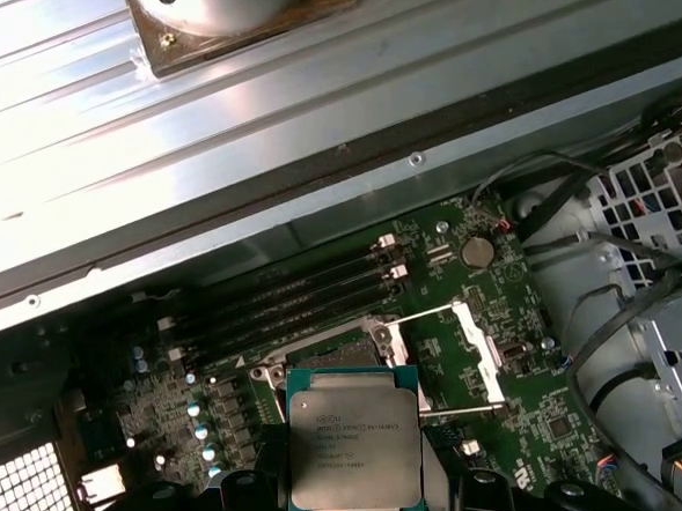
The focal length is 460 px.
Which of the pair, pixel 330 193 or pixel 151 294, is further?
pixel 151 294

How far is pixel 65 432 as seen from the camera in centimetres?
26.3

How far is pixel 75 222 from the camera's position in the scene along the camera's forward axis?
316 mm

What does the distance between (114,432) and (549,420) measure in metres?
0.280

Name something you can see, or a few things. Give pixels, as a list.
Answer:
- cpu cover (484, 356)

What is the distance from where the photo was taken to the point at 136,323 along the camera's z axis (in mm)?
296

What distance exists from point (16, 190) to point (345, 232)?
23.8 cm

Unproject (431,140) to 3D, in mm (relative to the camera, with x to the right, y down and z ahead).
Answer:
(31, -39, 157)

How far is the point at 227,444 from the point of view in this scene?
0.945ft

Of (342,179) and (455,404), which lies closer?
(342,179)

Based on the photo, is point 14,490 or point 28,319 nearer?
point 28,319

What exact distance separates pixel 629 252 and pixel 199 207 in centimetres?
27.6

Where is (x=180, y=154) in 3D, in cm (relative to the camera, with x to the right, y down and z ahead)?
(-11.3, -7.1, 32.0)

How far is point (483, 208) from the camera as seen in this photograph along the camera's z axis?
0.305m

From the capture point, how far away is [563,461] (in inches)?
11.39

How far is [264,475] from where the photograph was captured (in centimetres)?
11.0

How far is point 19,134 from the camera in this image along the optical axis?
0.322 m

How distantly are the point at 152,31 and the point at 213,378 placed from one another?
0.247 m
